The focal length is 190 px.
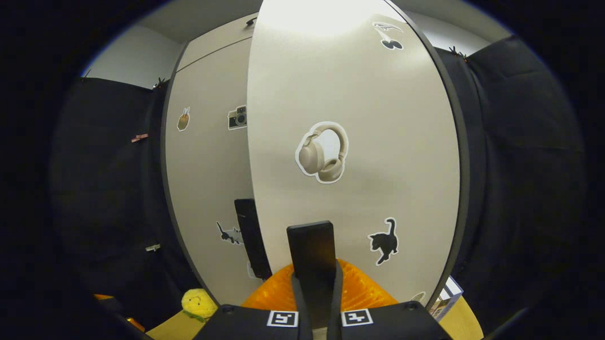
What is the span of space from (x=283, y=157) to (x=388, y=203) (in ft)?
0.32

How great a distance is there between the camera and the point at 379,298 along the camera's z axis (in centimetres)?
6.6

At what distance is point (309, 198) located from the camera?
0.13 m

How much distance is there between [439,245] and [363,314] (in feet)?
0.52

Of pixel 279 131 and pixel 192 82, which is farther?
pixel 192 82

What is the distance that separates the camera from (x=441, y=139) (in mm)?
135

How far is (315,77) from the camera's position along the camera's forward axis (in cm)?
13.0

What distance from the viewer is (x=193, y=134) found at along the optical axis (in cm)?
28.3

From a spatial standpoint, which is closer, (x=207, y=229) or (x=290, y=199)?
(x=290, y=199)

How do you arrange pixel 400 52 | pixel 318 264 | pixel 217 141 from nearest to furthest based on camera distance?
pixel 318 264, pixel 400 52, pixel 217 141

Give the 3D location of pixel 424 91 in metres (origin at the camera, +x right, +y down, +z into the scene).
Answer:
(0.118, -0.091, 0.134)

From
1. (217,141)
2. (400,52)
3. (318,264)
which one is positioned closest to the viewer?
(318,264)

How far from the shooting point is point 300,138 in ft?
0.43

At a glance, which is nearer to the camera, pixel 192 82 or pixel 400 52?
pixel 400 52

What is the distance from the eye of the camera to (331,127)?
13.3cm

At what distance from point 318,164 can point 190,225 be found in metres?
0.32

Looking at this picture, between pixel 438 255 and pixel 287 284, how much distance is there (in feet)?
0.59

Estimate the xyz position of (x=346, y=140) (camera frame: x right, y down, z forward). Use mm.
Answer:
(33, -26, 134)

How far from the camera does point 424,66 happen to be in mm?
132

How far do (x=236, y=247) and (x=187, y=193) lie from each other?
0.486 ft

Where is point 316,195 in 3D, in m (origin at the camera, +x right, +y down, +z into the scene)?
(0.010, 0.022, 0.133)

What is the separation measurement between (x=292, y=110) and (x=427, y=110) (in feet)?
0.41

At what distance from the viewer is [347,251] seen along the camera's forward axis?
5.46 inches
